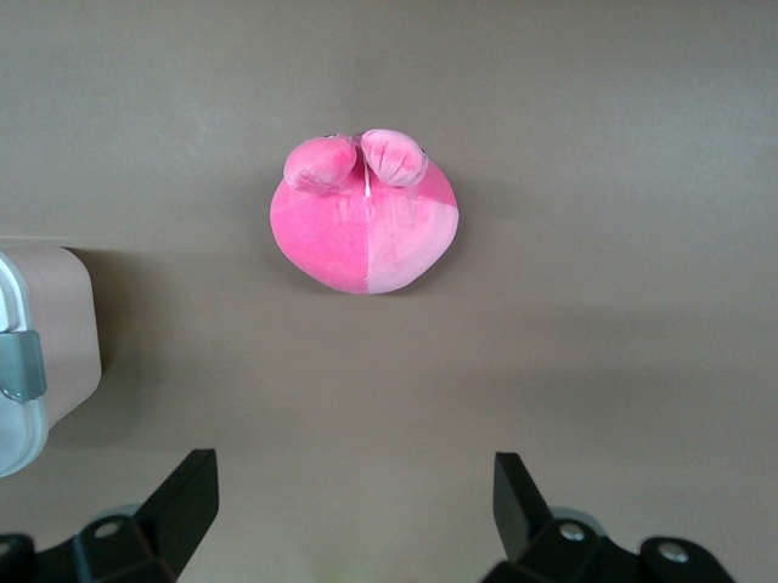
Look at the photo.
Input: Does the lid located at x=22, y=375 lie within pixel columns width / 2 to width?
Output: No.
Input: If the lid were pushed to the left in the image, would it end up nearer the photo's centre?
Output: No.
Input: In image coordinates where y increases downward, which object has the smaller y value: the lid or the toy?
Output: The toy.
